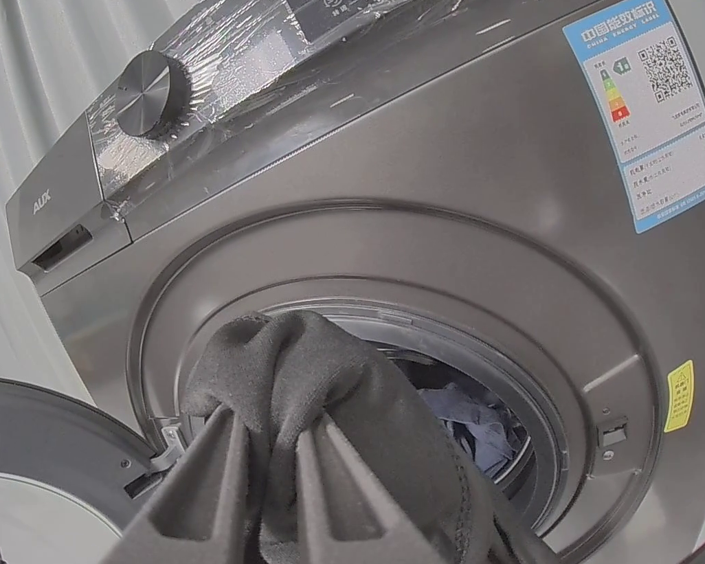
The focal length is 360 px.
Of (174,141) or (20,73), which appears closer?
(174,141)

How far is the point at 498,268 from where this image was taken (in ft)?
0.661

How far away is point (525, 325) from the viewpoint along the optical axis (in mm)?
213

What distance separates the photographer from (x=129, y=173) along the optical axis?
20.9cm

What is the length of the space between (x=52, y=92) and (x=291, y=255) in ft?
3.770

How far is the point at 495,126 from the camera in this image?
0.546ft

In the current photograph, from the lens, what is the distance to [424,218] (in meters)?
0.197

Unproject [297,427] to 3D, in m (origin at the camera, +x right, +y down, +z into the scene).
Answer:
(-0.011, 0.032, 0.076)

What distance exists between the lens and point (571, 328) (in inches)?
8.11

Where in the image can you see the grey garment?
[316,377]

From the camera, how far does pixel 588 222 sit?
6.92 inches

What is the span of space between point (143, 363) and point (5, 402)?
13.6 cm

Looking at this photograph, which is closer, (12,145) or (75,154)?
(75,154)

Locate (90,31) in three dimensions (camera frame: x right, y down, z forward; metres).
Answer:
(-0.715, -0.699, 0.664)

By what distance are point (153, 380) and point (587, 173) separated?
0.377m

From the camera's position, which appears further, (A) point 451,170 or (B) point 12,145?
(B) point 12,145

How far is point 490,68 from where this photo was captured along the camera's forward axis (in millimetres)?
155

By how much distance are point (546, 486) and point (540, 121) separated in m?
0.251
